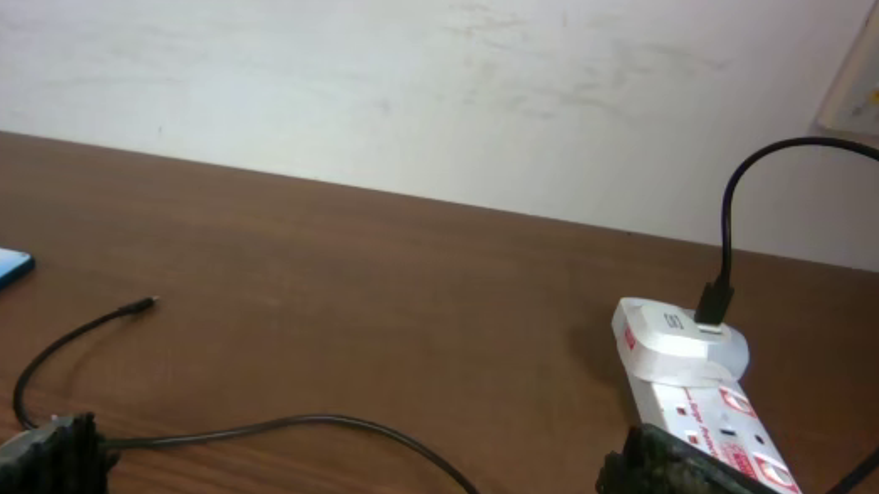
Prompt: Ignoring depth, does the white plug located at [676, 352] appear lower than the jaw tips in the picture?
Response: no

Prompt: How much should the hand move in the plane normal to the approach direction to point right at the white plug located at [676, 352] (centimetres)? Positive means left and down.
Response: (-18.9, 12.4)

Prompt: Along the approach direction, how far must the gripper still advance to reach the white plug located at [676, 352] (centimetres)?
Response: 20.3

